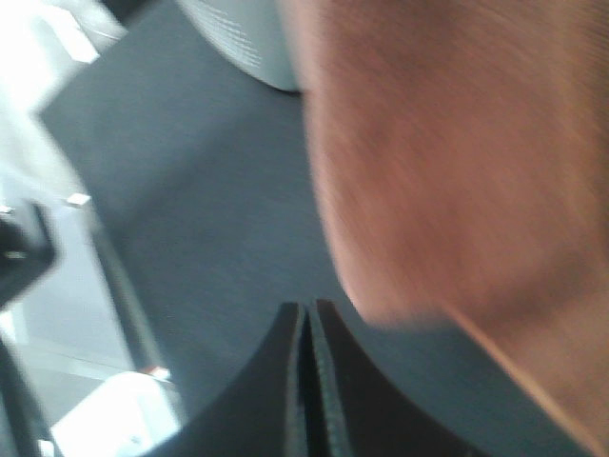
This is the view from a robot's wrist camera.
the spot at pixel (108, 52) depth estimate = 640 millimeters
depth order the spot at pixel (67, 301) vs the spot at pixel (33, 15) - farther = The spot at pixel (33, 15)
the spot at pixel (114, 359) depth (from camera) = 1189 millimeters
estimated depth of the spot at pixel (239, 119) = 491 millimeters
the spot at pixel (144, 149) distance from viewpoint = 526 millimeters
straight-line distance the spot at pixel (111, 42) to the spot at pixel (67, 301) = 753 millimeters
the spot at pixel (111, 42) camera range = 648 millimeters
